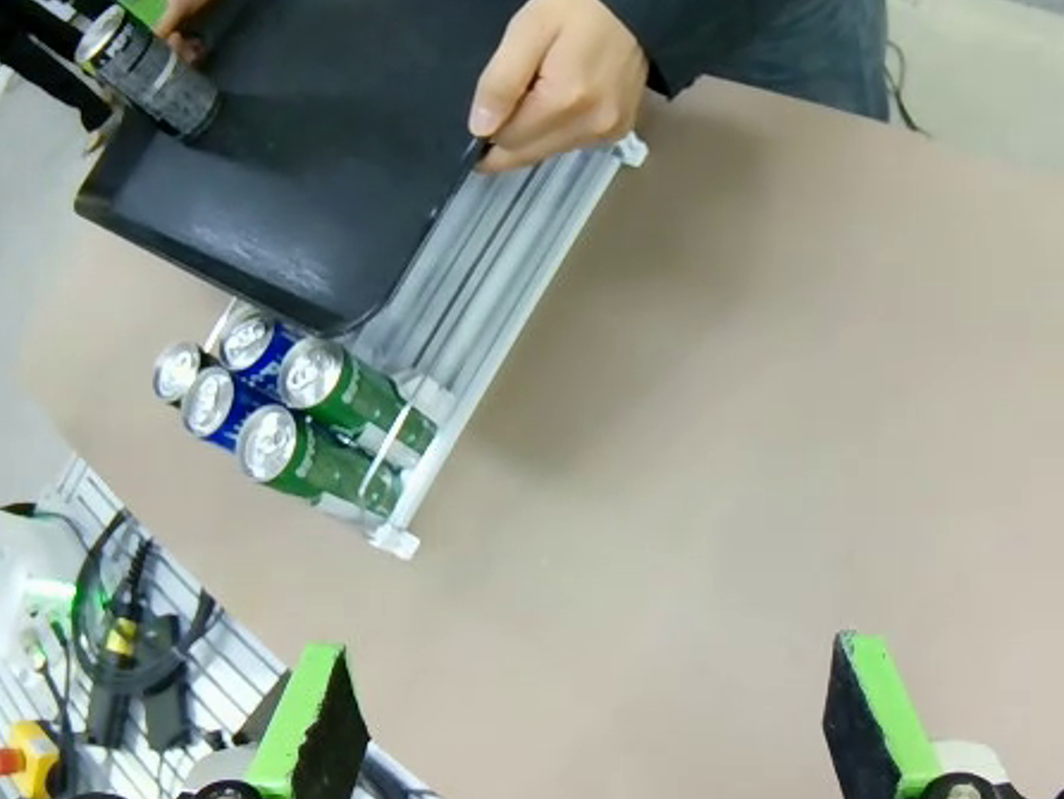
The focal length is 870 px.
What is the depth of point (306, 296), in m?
0.511
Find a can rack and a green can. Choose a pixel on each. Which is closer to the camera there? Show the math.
Can rack: pixel (459, 308), depth ≈ 69.2 cm
Green can: pixel (289, 451), depth ≈ 52.6 cm
Depths: 52.6 < 69.2
Closer to the camera: green can
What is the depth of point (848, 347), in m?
0.579
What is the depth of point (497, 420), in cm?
64.9
